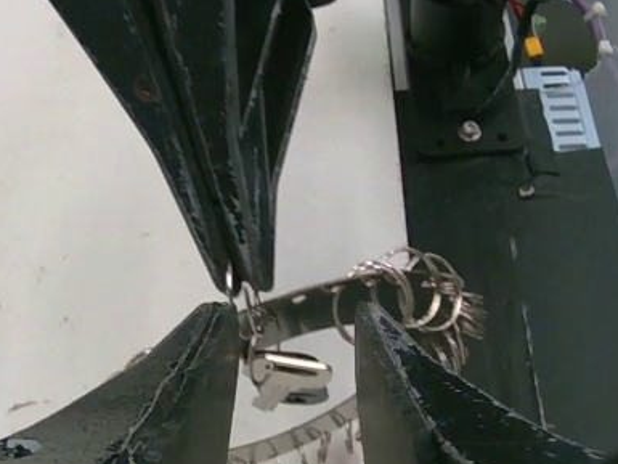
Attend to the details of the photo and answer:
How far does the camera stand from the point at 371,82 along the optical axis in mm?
473

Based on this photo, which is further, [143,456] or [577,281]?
[577,281]

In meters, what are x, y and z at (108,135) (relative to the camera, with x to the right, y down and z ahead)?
(-0.132, -0.063, 0.456)

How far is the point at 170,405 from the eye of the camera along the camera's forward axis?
0.09 m

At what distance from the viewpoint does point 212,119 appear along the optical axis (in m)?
0.13

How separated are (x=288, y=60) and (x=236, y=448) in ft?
0.78

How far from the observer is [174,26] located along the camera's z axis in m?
0.12

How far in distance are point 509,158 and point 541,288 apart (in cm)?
8.8

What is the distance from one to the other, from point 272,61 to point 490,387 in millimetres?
262

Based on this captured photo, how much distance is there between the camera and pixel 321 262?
0.41 metres

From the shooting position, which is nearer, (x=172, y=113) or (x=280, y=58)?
(x=172, y=113)

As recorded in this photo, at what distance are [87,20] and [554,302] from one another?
0.33 meters

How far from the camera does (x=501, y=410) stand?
8.9cm

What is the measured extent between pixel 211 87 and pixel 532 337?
0.987ft

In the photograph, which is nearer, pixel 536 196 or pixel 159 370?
pixel 159 370

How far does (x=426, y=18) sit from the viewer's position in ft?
1.42

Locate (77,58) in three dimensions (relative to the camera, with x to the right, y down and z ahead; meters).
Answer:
(-0.163, -0.122, 0.490)

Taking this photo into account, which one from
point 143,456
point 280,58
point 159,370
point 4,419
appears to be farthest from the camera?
point 4,419

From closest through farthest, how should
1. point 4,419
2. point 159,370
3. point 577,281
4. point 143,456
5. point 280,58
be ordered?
1. point 143,456
2. point 159,370
3. point 280,58
4. point 4,419
5. point 577,281

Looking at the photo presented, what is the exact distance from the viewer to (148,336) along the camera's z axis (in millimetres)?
386

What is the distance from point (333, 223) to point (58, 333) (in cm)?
17.0

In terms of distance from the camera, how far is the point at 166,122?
0.439ft

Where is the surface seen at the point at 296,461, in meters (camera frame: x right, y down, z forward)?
(-0.006, 0.114, 0.344)
